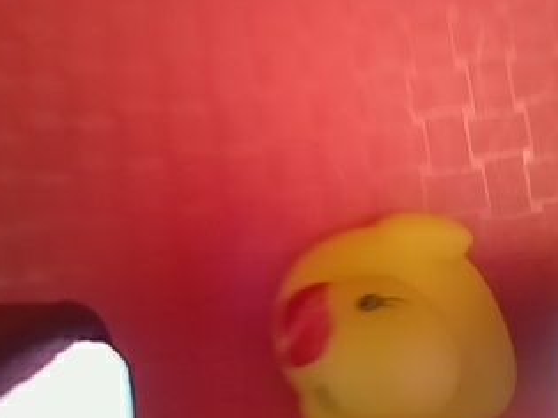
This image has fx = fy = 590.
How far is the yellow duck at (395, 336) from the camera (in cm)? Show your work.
Actual size ≈ 3.2 cm
Endpoints: (288, 381), (491, 297)
Apparent size = √((491 - 288)² + (381 - 297)²) = 220 px
Depth = focal length × actual size / apparent size = 590 × 3.2 / 220 = 8.6 cm
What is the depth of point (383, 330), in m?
0.079
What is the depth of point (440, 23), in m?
0.100
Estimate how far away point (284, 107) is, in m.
0.100
